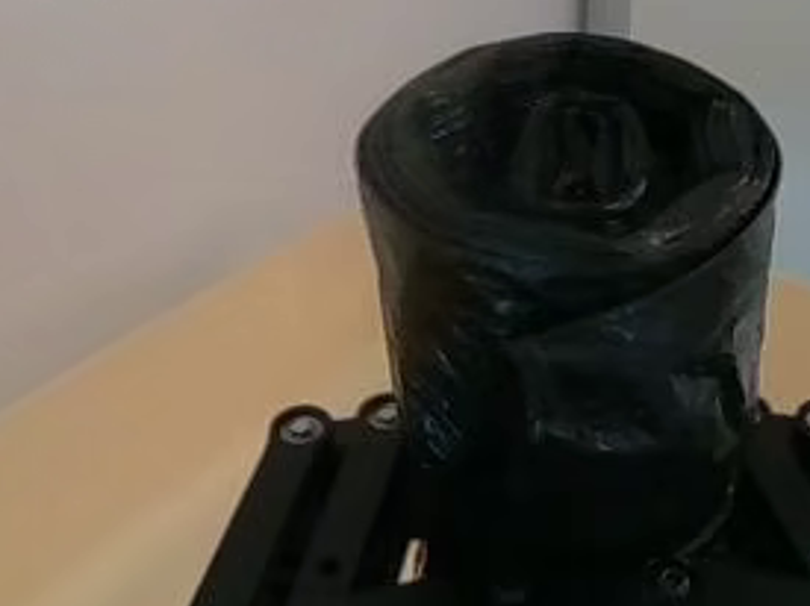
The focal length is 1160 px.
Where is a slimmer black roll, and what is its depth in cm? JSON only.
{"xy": [543, 260], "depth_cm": 11.1}
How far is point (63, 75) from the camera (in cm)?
45.3
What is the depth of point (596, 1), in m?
0.778
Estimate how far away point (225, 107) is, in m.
0.530
